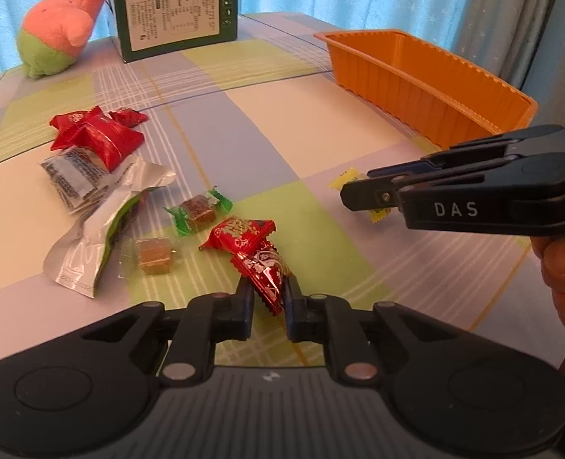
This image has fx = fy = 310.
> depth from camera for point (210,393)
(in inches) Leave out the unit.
2.2
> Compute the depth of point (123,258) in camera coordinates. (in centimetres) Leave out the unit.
18.4
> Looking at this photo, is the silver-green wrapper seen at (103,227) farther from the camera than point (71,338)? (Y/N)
Y
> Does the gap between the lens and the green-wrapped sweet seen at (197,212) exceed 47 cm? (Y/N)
N
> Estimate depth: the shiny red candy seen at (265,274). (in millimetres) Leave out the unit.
141
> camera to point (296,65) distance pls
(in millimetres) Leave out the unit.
401
